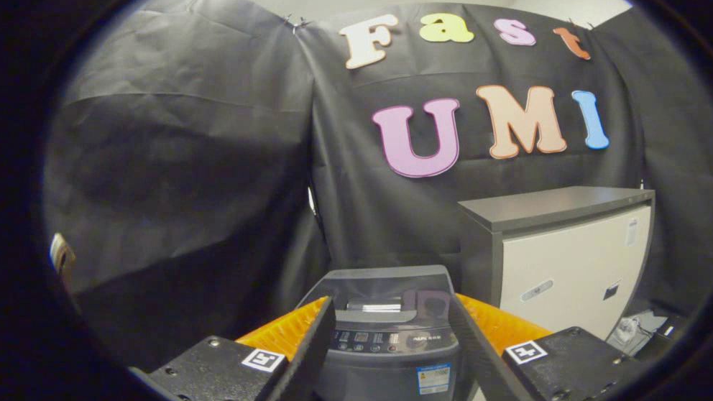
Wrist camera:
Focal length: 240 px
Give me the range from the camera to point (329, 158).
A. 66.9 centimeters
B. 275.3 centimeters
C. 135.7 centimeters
A. 66.9 centimeters
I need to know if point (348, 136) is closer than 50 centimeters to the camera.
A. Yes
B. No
B. No
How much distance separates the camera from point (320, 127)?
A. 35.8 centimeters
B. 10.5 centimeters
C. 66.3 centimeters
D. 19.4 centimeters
C. 66.3 centimeters
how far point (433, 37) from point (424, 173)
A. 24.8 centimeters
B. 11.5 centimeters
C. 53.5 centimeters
C. 53.5 centimeters
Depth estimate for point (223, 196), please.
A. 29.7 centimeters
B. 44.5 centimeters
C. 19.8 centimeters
B. 44.5 centimeters
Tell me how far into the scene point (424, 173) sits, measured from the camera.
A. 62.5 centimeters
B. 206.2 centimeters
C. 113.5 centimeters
A. 62.5 centimeters
